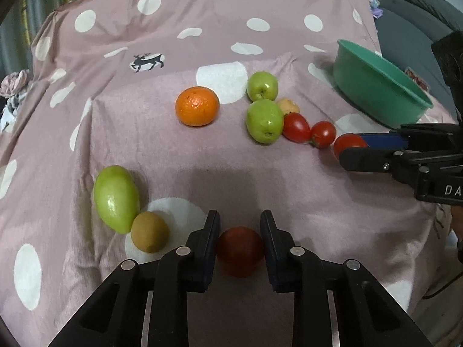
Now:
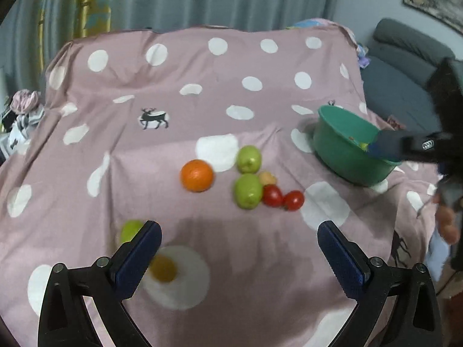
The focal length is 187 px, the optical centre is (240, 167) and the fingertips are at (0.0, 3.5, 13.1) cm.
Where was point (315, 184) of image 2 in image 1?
[345, 117]
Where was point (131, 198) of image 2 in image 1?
[114, 144]
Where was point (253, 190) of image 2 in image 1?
[272, 117]
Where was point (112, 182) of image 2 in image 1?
[91, 129]
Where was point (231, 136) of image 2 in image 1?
[238, 63]
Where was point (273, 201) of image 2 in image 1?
[298, 133]
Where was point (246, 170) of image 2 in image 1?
[260, 98]
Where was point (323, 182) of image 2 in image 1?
[354, 114]
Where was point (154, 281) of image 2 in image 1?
[140, 250]
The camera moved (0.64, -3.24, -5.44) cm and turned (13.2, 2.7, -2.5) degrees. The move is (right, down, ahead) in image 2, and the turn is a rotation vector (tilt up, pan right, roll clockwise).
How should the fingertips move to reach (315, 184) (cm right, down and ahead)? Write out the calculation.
Same point in image 1: (345, 117)
Lens distortion: too large to triangulate
Estimated depth ≈ 24.6 cm
Right of the camera ≈ 10.5 cm
Down from the camera ≈ 2.4 cm
Offset = (right, down, depth) − fingertips = (10.5, 2.4, 24.6) − (0.0, 3.5, 13.1) = (10.5, -1.1, 11.5) cm
Is that point where the fingertips would close? no
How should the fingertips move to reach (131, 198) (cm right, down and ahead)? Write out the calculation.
Same point in image 1: (114, 144)
Lens distortion: too large to triangulate
Estimated depth ≈ 20.1 cm
Right of the camera ≈ -13.4 cm
Down from the camera ≈ 3.8 cm
Offset = (right, down, depth) − fingertips = (-13.4, 3.8, 20.1) − (0.0, 3.5, 13.1) = (-13.4, 0.3, 7.0) cm
Is that point where the fingertips would close? no
